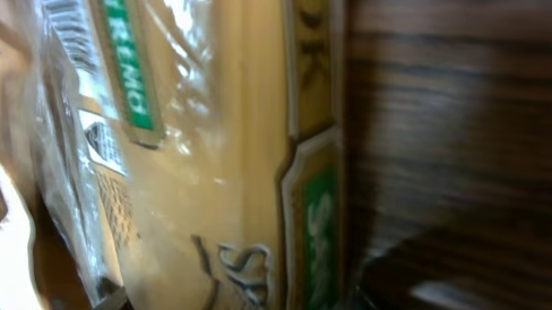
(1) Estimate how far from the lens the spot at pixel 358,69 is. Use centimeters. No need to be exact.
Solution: 9 centimeters, roughly.
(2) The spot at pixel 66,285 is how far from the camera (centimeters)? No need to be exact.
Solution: That's 12 centimeters.
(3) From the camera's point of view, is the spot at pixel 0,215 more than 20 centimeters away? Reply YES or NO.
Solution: NO
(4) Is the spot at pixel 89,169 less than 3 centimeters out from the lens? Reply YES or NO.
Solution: NO
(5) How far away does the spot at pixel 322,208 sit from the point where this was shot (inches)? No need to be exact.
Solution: It's about 3 inches away.
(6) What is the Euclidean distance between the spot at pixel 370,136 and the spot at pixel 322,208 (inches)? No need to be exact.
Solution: Somewhere around 1 inch.
